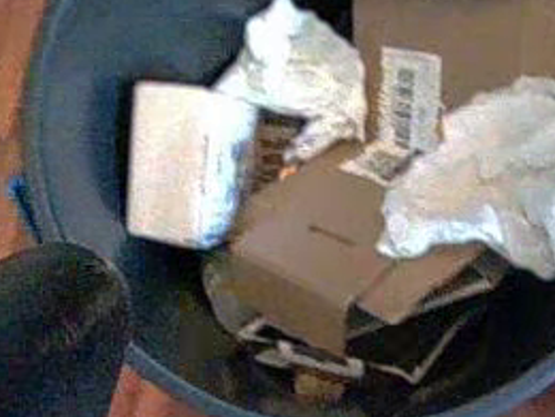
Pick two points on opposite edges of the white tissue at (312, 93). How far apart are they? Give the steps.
True size ≈ 9.2 cm
Edges: (246, 33), (360, 137)
Size in pixels = √((360 − 246)² + (137 − 33)²) = 154 px
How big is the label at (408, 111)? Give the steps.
True size ≈ 5.7 cm
Edges: (407, 151), (412, 52)
Size in pixels = √((412 − 407)² + (151 − 52)²) = 99 px
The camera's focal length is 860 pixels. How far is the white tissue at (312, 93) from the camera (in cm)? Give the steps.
Depth = focal length × true size / size in pixels = 860 × 9.2 / 154 = 51.4 cm
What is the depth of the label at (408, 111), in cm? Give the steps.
Depth = focal length × true size / size in pixels = 860 × 5.7 / 99 = 49.5 cm
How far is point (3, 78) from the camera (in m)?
0.670
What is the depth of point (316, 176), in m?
0.509
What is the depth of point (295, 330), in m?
0.455
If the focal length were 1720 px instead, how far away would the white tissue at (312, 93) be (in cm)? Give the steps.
Depth = focal length × true size / size in pixels = 1720 × 9.2 / 154 = 102.8 cm
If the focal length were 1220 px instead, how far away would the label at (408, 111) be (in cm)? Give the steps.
Depth = focal length × true size / size in pixels = 1220 × 5.7 / 99 = 70.2 cm
